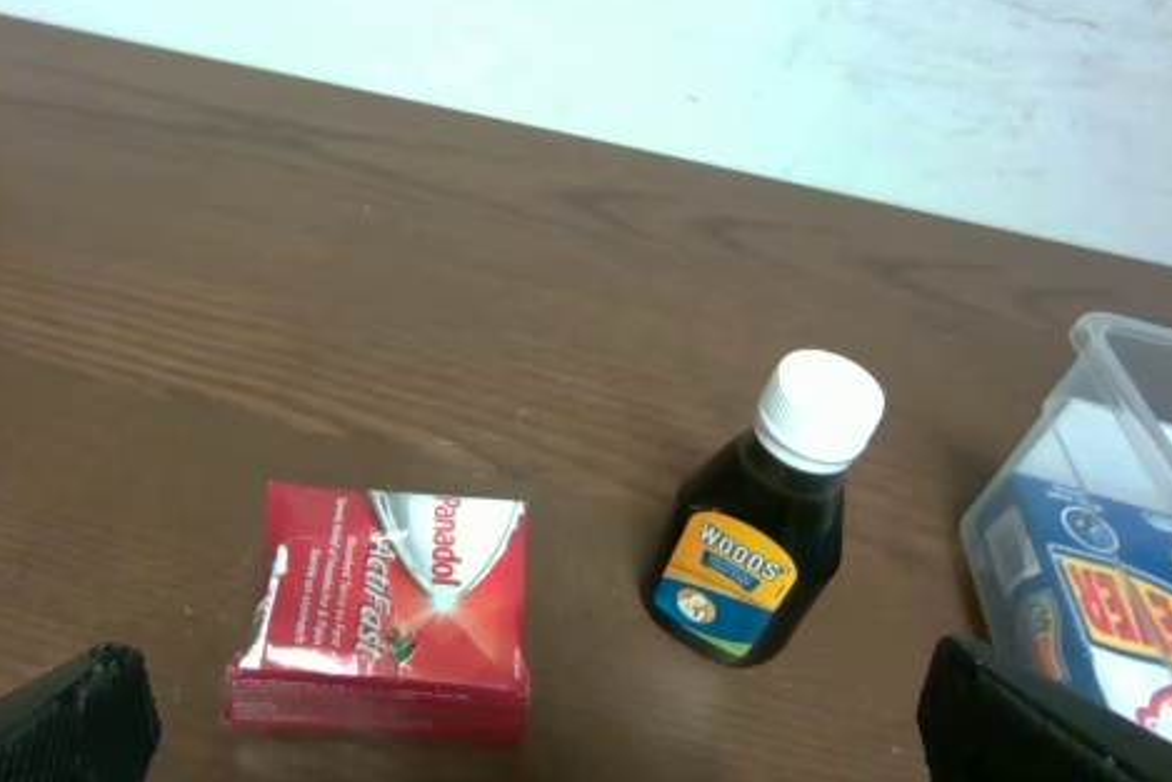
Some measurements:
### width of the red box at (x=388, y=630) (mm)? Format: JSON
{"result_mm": 77}

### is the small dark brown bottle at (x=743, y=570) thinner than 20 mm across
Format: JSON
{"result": false}

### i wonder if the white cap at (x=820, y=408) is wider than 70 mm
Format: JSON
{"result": false}

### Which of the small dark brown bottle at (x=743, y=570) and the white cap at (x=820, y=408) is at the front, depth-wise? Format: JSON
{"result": "white cap"}

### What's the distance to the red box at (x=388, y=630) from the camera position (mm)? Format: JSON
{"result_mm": 233}

